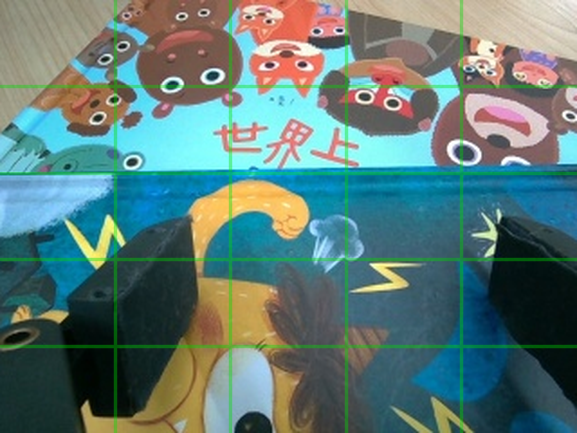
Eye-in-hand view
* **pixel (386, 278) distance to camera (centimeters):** 10.3
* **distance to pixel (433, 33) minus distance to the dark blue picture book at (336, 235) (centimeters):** 5.3
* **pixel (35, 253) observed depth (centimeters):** 11.3
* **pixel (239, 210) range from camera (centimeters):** 11.6
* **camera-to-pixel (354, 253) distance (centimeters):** 10.7
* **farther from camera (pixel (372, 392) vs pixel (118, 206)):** pixel (118, 206)
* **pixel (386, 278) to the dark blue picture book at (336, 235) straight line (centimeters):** 1.8
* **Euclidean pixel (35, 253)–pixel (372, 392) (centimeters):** 9.8
